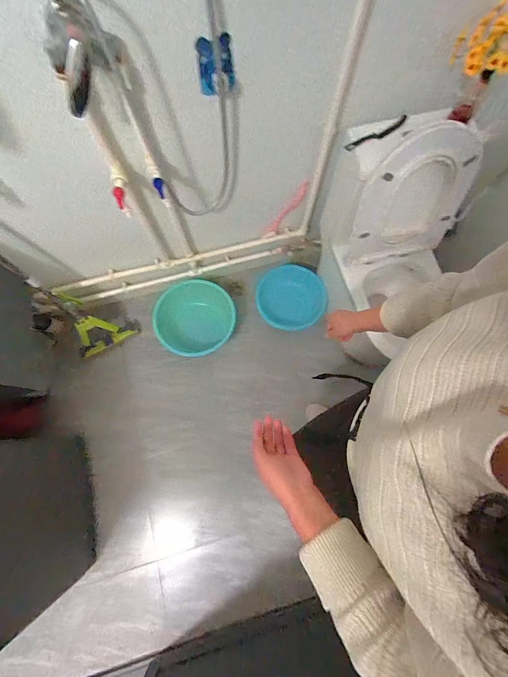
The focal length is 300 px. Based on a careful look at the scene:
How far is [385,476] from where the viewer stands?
27.1 centimetres

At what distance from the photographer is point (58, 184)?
0.83 meters

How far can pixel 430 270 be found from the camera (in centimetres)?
112.5

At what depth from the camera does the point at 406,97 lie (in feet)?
2.85

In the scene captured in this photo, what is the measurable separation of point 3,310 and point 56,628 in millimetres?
1231

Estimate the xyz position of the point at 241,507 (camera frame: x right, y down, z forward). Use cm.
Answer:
(-5.1, 70.9, 124.0)

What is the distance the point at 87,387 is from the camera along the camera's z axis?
54.61 inches

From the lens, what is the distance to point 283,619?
1106mm

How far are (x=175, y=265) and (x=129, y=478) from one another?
940mm

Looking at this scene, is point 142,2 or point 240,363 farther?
point 240,363

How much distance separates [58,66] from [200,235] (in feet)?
2.27

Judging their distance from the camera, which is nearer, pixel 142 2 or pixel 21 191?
pixel 142 2

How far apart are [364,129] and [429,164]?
0.21m

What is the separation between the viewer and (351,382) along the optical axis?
1.36m

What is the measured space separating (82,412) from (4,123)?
3.612 feet

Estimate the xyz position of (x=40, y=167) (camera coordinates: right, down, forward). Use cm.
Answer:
(-55.4, -44.5, 76.8)

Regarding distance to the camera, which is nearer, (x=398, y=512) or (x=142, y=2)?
(x=398, y=512)

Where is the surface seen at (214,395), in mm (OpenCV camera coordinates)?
(-182, 264, 1360)

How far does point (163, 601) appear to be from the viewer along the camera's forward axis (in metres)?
1.15

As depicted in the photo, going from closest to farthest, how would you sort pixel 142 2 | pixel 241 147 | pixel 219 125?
pixel 142 2, pixel 219 125, pixel 241 147

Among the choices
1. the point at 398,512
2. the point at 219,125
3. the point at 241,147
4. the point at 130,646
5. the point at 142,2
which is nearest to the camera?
the point at 398,512

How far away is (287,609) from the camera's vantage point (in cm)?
111.7

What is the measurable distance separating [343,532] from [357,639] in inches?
3.93
